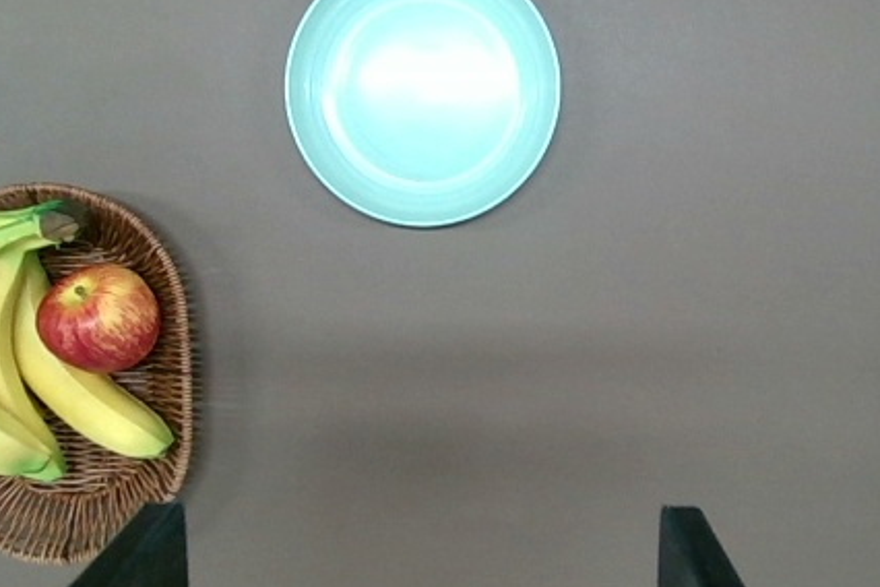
If someone claimed the red apple is larger than the mint-green plate at pixel (x=420, y=67), would they be in error? -> yes
If a camera held a short fixed distance away must tile images to capture a whole object, which of the red apple or the mint-green plate at pixel (x=420, y=67) would need more tiles? -> the mint-green plate
To get the red apple out of the picture by the longest sideways route, do I slide it left or right? -> right
Does the red apple appear somewhere other than left of the photo's centre? -> no
If a printed copy of the photo were rotated by 180 degrees once, where would the brown wicker basket at pixel (x=63, y=521) be, left or right? -> right
If this image were projected onto a see-through screen, is the brown wicker basket at pixel (x=63, y=521) on the right or left for viewers behind the screen? -> right
